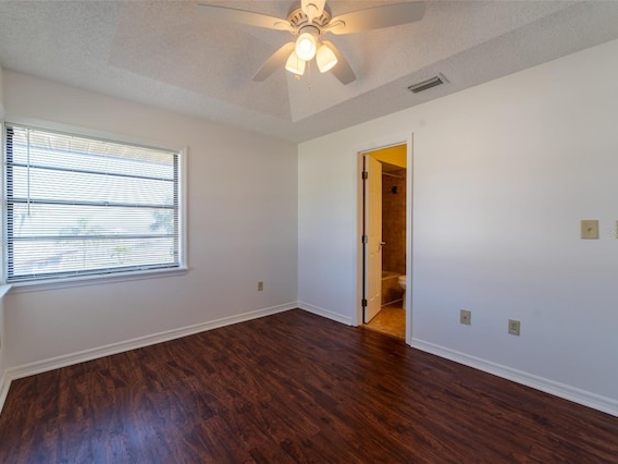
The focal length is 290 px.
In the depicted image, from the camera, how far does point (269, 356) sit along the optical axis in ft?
8.89

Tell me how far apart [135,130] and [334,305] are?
3.01m

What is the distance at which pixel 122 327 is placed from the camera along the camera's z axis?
276 cm

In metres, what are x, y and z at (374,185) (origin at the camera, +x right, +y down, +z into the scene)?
(0.84, -0.59, 3.76)

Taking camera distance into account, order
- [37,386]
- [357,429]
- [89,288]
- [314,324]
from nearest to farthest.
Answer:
1. [357,429]
2. [37,386]
3. [89,288]
4. [314,324]

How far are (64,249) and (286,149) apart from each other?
2824 mm

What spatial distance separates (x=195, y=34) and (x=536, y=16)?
2276 millimetres

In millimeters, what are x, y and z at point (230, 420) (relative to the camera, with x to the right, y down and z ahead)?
(-510, 1211, 1829)

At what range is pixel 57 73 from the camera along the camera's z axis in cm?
226

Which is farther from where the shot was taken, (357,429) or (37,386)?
(37,386)

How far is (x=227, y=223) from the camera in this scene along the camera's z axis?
11.5ft

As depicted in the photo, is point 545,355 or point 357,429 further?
point 545,355

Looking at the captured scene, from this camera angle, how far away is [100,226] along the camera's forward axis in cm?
265

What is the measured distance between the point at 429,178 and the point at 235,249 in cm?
234

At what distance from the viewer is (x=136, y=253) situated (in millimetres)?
2896

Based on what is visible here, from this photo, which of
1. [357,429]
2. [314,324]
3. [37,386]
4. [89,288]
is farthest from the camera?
[314,324]

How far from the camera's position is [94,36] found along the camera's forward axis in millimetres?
1908

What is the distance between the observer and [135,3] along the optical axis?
1.80m

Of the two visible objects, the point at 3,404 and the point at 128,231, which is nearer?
the point at 3,404

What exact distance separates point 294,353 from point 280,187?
2217mm

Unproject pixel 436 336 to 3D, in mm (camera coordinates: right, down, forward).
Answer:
(1226, 1004, 2834)

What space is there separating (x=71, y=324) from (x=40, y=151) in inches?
59.4

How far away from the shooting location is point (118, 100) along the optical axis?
2693mm
